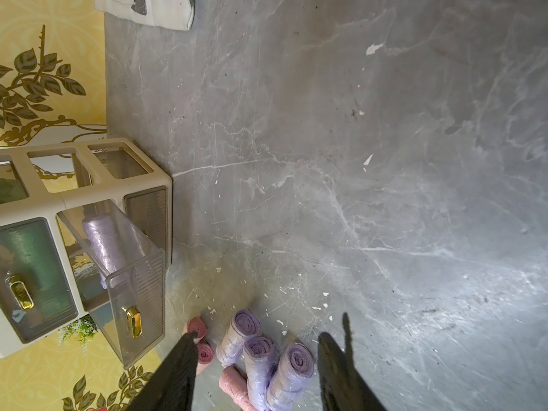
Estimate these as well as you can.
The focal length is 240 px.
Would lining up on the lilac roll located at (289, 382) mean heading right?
Yep
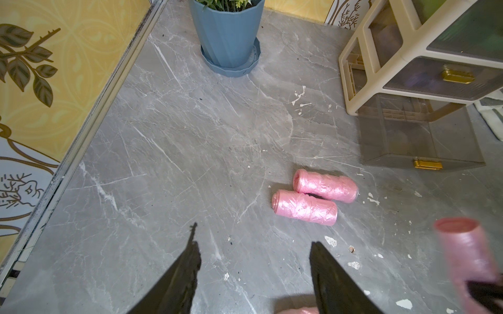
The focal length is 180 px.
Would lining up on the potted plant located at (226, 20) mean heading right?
Nope
